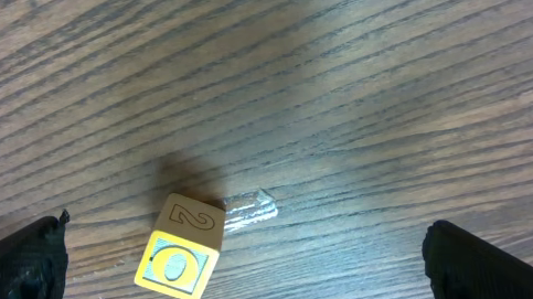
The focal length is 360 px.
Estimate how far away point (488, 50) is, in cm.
15.1
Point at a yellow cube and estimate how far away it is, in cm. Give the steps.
Position in the image: (182, 252)
Opposite edges: (150, 236), (217, 260)
Span in the image = √((217 − 150)² + (260 − 236)²) = 71 px
Real span ≈ 2.9 cm
Depth = focal length × real span / span in the image = 360 × 2.9 / 71 = 14.7 cm
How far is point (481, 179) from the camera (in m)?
0.170
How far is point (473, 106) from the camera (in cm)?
15.9
